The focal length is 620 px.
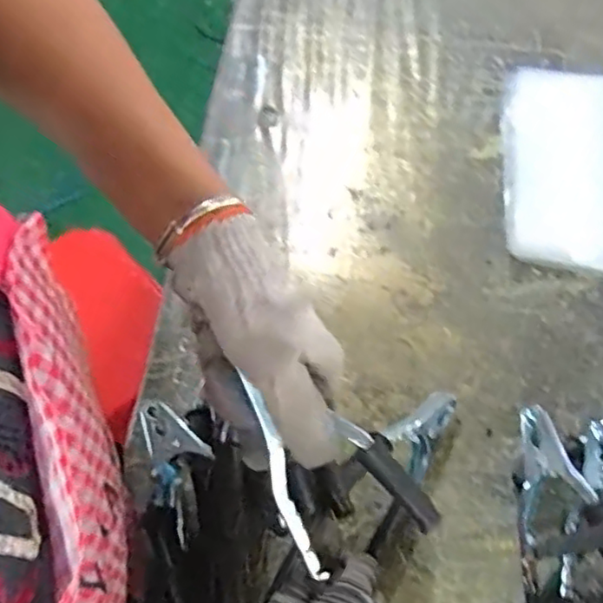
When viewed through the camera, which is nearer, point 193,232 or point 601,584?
point 193,232

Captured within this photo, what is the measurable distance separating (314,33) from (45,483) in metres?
0.698

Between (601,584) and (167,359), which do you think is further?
(167,359)

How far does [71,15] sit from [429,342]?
0.341 m

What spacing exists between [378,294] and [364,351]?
63 millimetres

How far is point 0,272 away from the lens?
25.0 cm

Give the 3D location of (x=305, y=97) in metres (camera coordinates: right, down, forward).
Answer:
(0.014, -0.219, 0.743)

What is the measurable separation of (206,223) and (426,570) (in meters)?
0.296

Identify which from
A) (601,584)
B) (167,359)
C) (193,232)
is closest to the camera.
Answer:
(193,232)

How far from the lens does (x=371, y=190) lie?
66.0cm

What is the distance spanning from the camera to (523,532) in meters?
0.422

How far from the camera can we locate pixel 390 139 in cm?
69.1

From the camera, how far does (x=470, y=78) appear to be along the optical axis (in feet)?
2.407

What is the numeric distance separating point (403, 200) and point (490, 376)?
218 mm

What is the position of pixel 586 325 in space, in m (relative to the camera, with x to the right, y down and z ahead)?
(0.265, 0.022, 0.538)

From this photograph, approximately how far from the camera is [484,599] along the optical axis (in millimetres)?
420

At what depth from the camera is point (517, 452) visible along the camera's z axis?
1.561 feet

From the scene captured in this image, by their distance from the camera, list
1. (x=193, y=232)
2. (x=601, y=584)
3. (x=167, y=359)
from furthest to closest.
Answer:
(x=167, y=359) → (x=601, y=584) → (x=193, y=232)

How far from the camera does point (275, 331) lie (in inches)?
12.53

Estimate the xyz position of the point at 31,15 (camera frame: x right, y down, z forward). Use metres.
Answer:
(-0.125, -0.134, 0.362)

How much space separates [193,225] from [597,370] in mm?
373

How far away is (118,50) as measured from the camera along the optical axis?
364 mm
